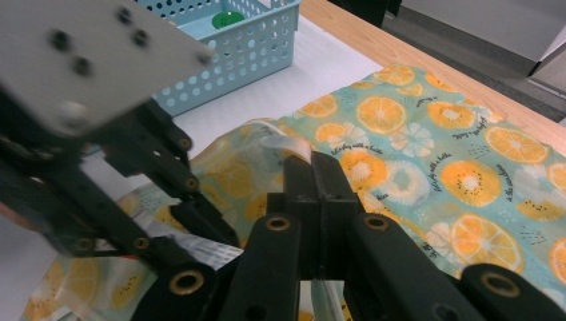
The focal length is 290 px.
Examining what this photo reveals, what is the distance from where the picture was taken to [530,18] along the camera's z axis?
1.284 meters

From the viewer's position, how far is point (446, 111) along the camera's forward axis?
0.298 metres

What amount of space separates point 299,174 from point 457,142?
0.241 m

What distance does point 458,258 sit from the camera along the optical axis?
0.216 metres

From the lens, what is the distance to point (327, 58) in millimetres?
389

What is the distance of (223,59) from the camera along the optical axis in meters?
0.309

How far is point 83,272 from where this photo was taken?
0.194 meters

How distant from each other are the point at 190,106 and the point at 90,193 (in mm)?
218

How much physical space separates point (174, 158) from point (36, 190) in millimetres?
59

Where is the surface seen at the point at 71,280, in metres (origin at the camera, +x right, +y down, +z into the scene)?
(-0.139, 0.079, 0.189)

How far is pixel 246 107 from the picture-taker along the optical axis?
33.3 cm

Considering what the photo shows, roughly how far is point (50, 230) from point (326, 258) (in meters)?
0.106

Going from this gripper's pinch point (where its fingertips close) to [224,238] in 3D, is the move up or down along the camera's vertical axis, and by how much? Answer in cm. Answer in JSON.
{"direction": "down", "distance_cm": 3.7}

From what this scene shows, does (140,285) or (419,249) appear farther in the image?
(140,285)

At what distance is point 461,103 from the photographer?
306 mm

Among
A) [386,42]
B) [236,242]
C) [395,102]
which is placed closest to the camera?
[236,242]

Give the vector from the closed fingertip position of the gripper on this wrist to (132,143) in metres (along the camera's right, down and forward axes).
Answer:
(-0.083, -0.015, 0.030)

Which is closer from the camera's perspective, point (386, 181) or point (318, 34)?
point (386, 181)

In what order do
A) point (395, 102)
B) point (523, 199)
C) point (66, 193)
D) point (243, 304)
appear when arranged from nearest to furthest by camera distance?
1. point (243, 304)
2. point (66, 193)
3. point (523, 199)
4. point (395, 102)

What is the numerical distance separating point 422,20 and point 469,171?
1757 mm

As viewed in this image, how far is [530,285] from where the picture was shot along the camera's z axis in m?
0.054

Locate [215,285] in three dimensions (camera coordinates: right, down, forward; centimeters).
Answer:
(-1.3, 2.4, 5.5)

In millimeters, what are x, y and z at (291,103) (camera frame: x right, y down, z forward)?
(11, -65, 335)

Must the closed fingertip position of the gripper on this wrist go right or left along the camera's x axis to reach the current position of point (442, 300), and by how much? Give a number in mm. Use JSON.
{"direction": "right", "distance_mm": 18}

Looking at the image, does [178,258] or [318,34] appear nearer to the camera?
[178,258]

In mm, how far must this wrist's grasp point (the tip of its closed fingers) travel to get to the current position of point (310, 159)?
11
